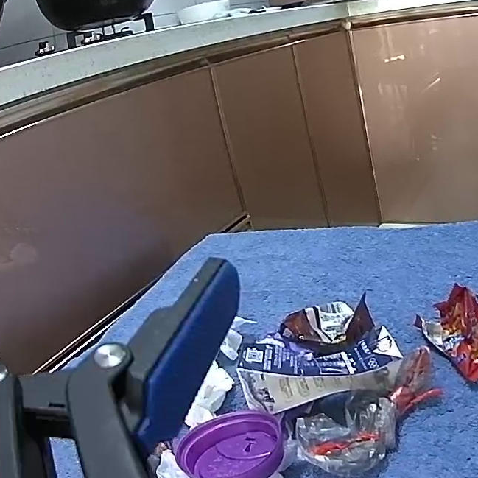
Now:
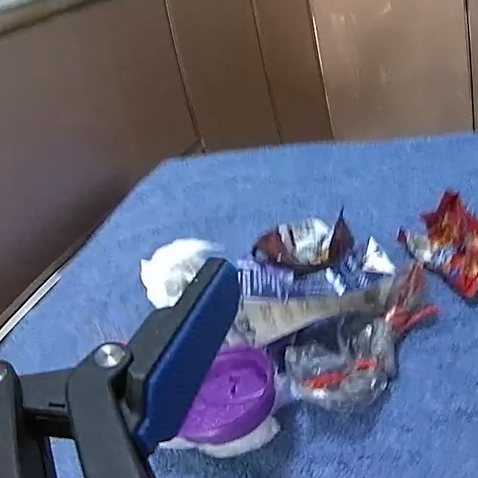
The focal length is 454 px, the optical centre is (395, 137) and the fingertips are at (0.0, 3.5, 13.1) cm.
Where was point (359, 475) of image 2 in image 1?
out of view
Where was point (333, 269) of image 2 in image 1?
[347, 352]
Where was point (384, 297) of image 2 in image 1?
[393, 378]
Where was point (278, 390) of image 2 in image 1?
[287, 452]
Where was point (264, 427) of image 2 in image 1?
out of view
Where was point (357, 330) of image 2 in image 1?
[364, 406]
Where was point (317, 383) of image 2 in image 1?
[322, 449]
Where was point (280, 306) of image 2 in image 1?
[298, 380]
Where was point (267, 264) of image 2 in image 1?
[291, 341]
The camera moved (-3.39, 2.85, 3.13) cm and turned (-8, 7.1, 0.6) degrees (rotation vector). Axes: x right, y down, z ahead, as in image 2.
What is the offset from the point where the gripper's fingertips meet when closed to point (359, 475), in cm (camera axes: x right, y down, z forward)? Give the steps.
Same point in image 1: out of view, so can't triangulate
Estimated depth ≈ 20.6 cm
Right of the camera ≈ -2.1 cm
Down from the camera ≈ 19.3 cm
Offset = (right, down, depth) − fingertips = (-2.1, 19.3, 20.6) − (0.0, 3.5, 13.1) = (-2.1, 15.8, 7.5) cm
Would the fingertips close on that exact spot? no
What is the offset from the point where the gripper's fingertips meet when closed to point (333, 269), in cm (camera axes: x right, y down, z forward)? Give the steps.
Same point in image 1: (347, 352)
Lens distortion: noticeable, but triangulation still works here
With the camera's turn undone = (347, 352) rotated by (8, -7.1, -0.6) degrees = (295, 283)
Disparity in x = 295 − 333 = -38 px
Pixels from centre = 295 − 395 = -100 px
Depth = (focal length × move right − pixels from centre × move ahead) ÷ disparity = (454 × (-3.39) − (-100) × 3.13) ÷ (-38) = (-1539.06 − (-313)) ÷ (-38) = -1226.06 ÷ (-38) = 32.3 cm
Right of the camera ≈ -4.6 cm
Down from the camera ≈ 9.8 cm
Offset = (right, down, depth) − fingertips = (-4.6, 9.8, 32.3) − (0.0, 3.5, 13.1) = (-4.6, 6.3, 19.2) cm
Would the fingertips close on that exact spot? no
